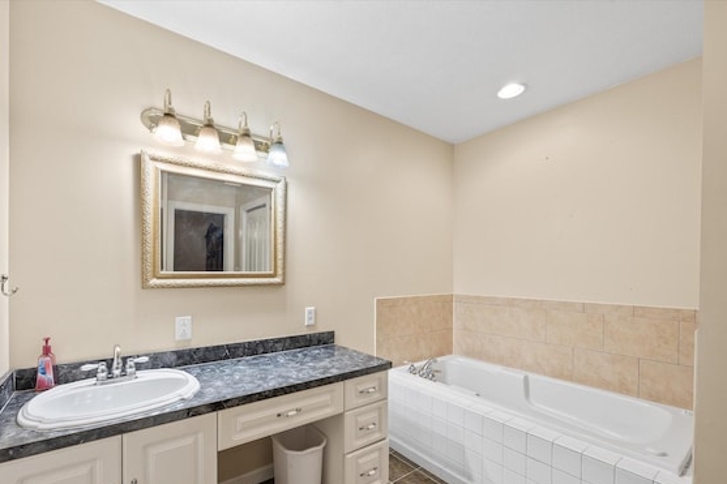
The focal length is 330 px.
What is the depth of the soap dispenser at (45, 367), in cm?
135.6
